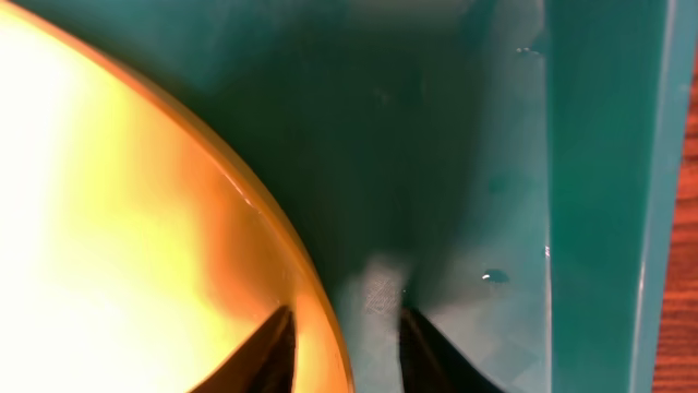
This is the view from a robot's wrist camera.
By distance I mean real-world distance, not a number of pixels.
For the log: distance between the spot at column 278, row 156 and the spot at column 169, row 265? Tell me briefly. -> That's roughly 43 mm.
What's the range from the camera to the spot at column 124, row 242? Tell me briefly. -> It's roughly 93 mm from the lens.
Depth of the spot at column 532, row 204 from the viewer? Tell me briefly. -> Roughly 83 mm from the viewpoint.
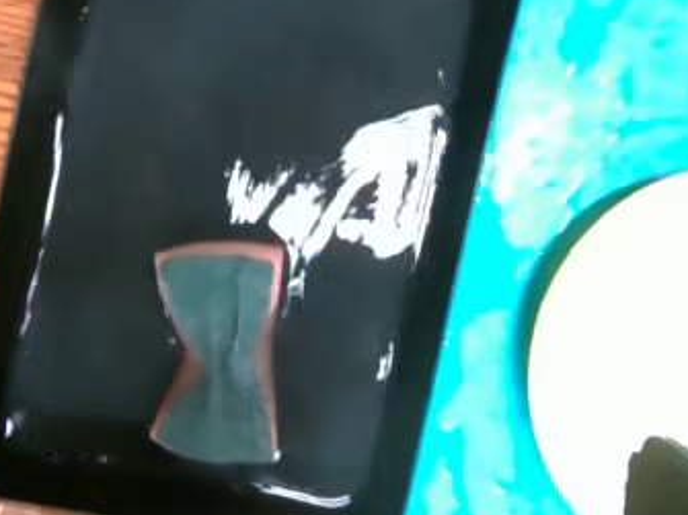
For the log: distance between the spot at column 327, row 329 and the spot at column 60, row 222? Tell me briefly. -> That's roughly 128 mm.
What's the range from the camera to the spot at column 66, row 481? Tell me briefly. -> It's roughly 289 mm from the lens.
Depth of the spot at column 456, row 310 from the viewer? Tell me briefly. -> Roughly 315 mm from the viewpoint.
